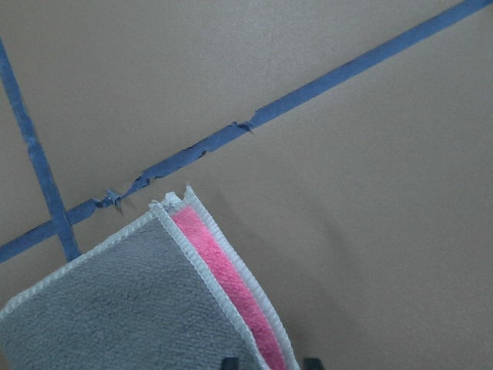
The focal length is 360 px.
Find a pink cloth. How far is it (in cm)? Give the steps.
Position in the image: (187, 220)
Endpoints: (226, 293), (243, 282)
Span in the image = sqrt((243 - 226)^2 + (293 - 282)^2) = 20 px
Real span ≈ 1.1 cm
Depth = focal length * real span / span in the image = 360 * 1.1 / 20 = 19.8 cm
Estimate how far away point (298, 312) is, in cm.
19.4
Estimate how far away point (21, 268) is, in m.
0.22
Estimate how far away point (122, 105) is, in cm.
23.7
